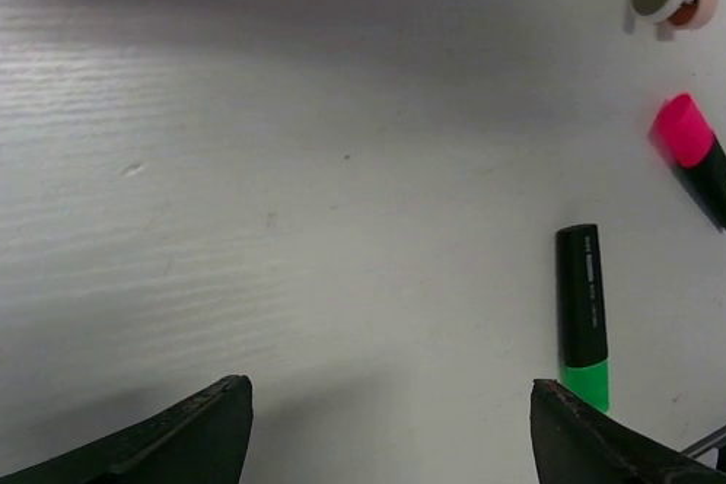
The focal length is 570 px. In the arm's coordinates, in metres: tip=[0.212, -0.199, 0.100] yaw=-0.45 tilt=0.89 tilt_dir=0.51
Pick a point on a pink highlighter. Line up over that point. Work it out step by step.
Pink highlighter: at (690, 142)
Where the gripper would land: (266, 333)
Offset right in the picture ~ 0.239 m
Offset up in the picture ~ 0.084 m
Picture right, in the arm's axes = (cos(yaw), sin(yaw)) = (cos(-0.45), sin(-0.45)) = (0.900, -0.435)
Picture up, in the arm's axes = (-sin(yaw), cos(yaw)) = (0.435, 0.900)
Move = offset right * picture right + offset up * picture up = 0.239 * (0.900, -0.435) + 0.084 * (0.435, 0.900) = (0.252, -0.028) m
New position = tip + move = (0.212, -0.199) + (0.252, -0.028) = (0.464, -0.227) m
Length of the move = sqrt(0.252**2 + (-0.028)**2) = 0.254 m
Lined up to begin with (within 0.02 m)? 0.254 >= 0.02, so no
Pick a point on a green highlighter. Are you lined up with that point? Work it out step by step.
Green highlighter: at (580, 290)
Where the gripper would land: (266, 333)
Offset right in the picture ~ 0.162 m
Offset up in the picture ~ 0.006 m
Picture right, in the arm's axes = (cos(yaw), sin(yaw)) = (cos(-0.45), sin(-0.45)) = (0.900, -0.435)
Picture up, in the arm's axes = (-sin(yaw), cos(yaw)) = (0.435, 0.900)
Move = offset right * picture right + offset up * picture up = 0.162 * (0.900, -0.435) + 0.006 * (0.435, 0.900) = (0.148, -0.065) m
New position = tip + move = (0.212, -0.199) + (0.148, -0.065) = (0.360, -0.264) m
Length of the move = sqrt(0.148**2 + (-0.065)**2) = 0.162 m
Lined up (within 0.02 m)? 0.162 >= 0.02, so no
